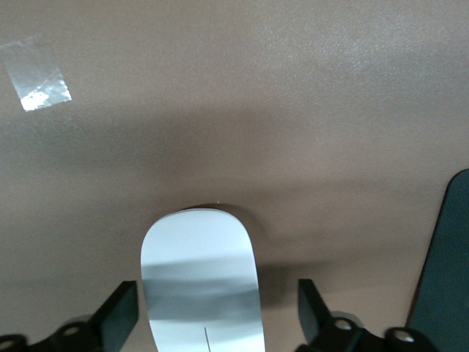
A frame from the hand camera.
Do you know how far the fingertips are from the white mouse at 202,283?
1in.

